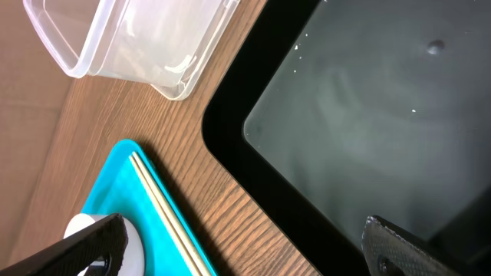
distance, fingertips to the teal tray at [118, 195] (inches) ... 11.5
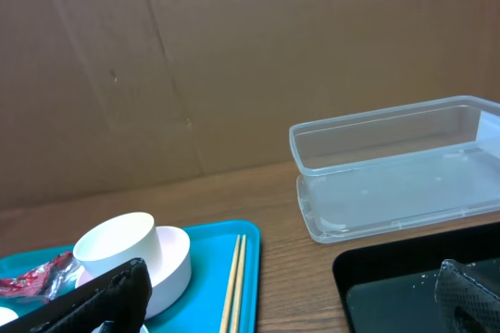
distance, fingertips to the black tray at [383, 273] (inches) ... 10.1
